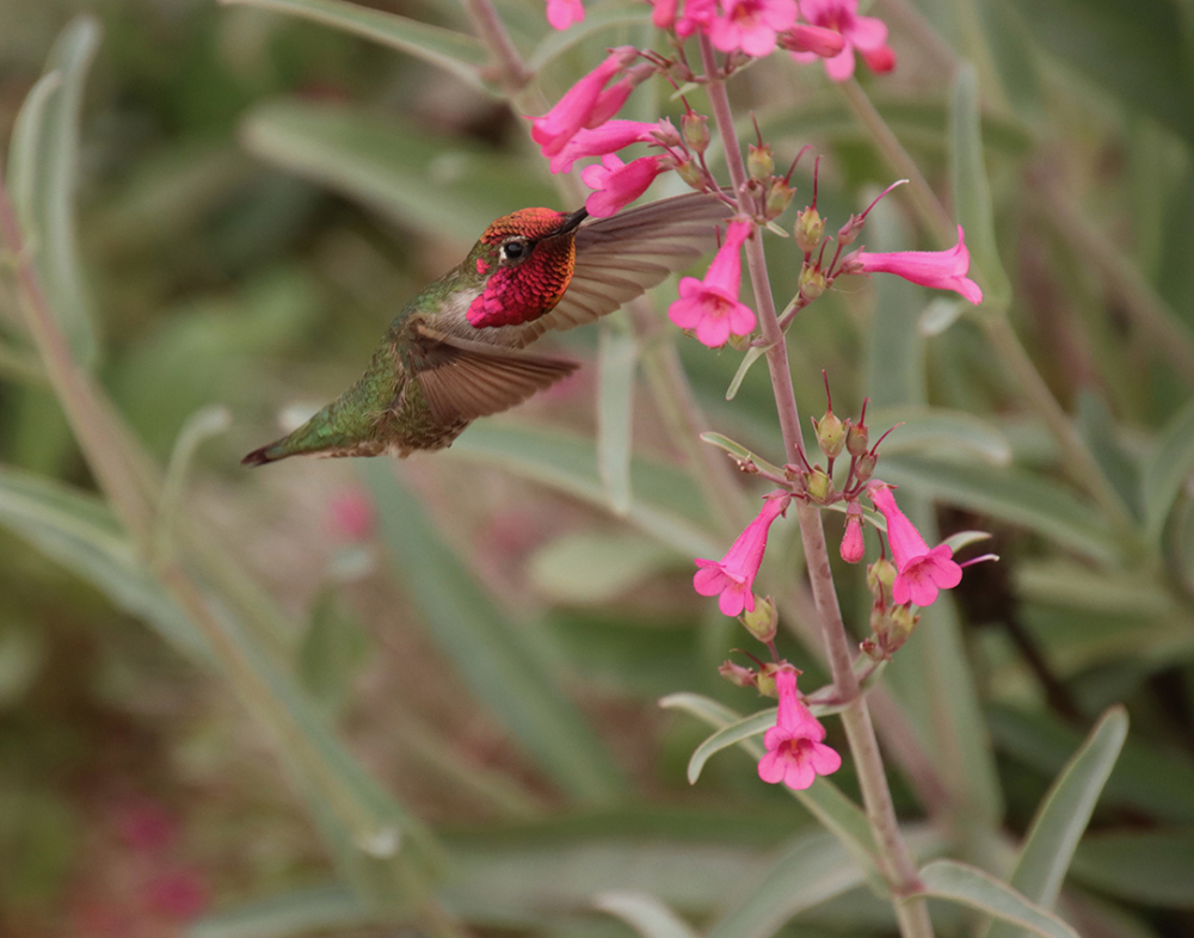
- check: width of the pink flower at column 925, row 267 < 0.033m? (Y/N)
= Y
